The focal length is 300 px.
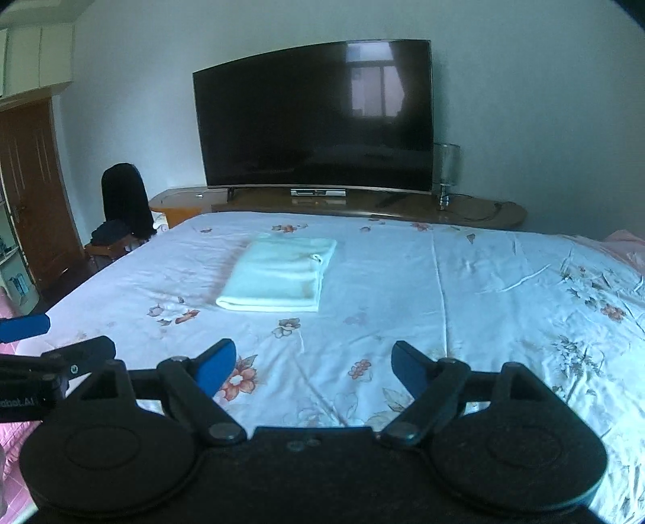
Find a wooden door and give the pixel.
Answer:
[32,194]

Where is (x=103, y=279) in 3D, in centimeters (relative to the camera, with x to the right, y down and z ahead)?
(-51.1, 1.2, 60.5)

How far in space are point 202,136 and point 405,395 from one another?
1.530 metres

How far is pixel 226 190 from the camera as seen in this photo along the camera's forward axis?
5.302 ft

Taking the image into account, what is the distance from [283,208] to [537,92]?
142.2 cm

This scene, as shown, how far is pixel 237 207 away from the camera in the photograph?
1404mm

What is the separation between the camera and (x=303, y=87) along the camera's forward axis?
1118 millimetres

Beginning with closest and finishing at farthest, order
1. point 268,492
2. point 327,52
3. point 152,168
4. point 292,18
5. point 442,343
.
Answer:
1. point 268,492
2. point 442,343
3. point 327,52
4. point 292,18
5. point 152,168

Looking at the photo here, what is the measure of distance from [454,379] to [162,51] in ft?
7.401

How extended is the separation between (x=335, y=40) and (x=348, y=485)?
1636mm

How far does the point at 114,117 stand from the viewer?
1.755 meters

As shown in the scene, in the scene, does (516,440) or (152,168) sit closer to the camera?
(516,440)

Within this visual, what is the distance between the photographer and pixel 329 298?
1.663 ft

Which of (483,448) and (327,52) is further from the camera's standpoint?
(327,52)

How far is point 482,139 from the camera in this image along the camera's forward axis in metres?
1.196

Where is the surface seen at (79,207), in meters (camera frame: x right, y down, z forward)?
(-2.443, -0.702, 2.388)

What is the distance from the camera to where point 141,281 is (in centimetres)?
58.7

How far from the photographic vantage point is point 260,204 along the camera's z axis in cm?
139.8
